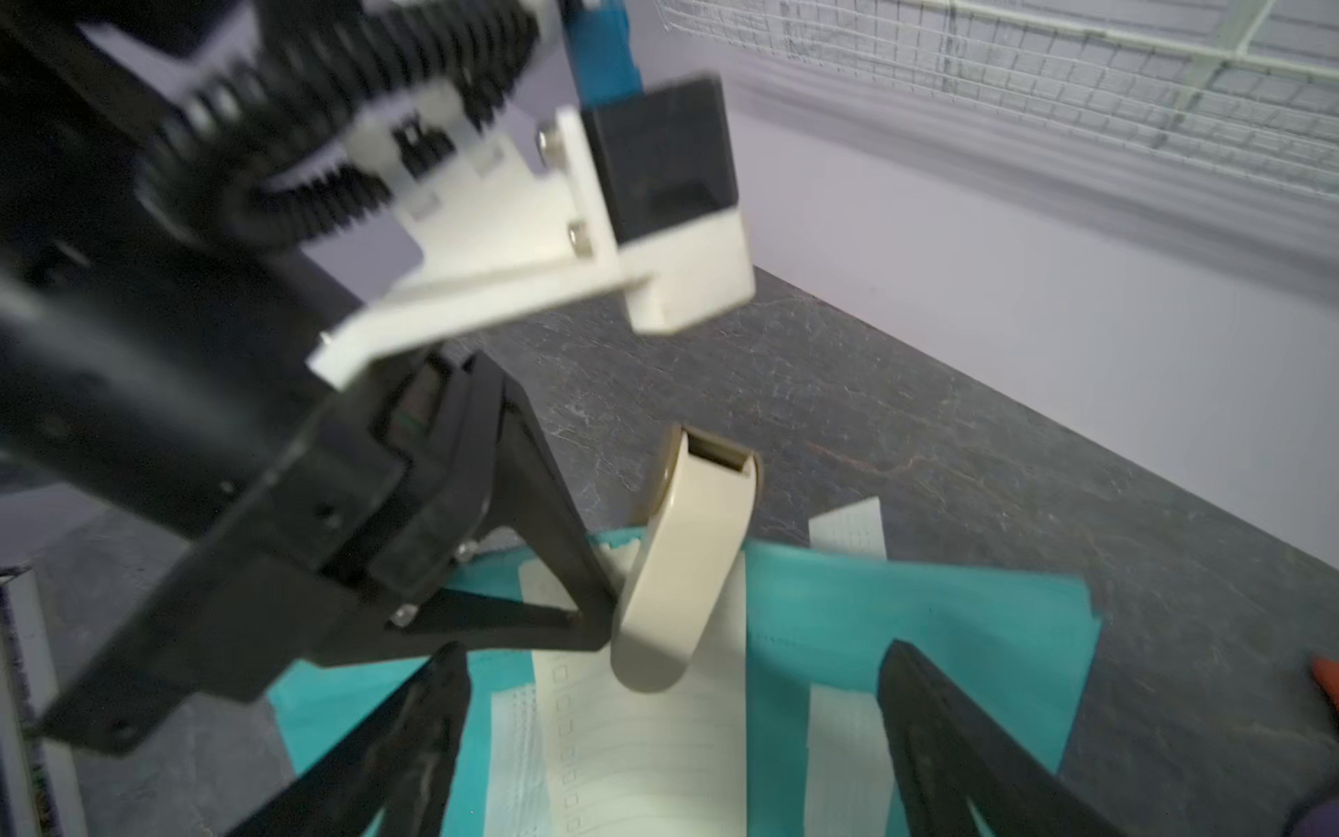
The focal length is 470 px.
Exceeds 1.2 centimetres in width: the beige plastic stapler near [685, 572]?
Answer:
Yes.
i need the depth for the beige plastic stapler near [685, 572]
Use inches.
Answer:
Depth: 5.0 inches.
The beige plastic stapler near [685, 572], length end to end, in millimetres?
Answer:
Best guess, 71 millimetres.
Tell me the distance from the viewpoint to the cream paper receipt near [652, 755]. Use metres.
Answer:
Close to 0.143 metres.
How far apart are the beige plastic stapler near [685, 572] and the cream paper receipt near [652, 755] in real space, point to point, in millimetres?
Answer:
Roughly 60 millimetres in a straight line.
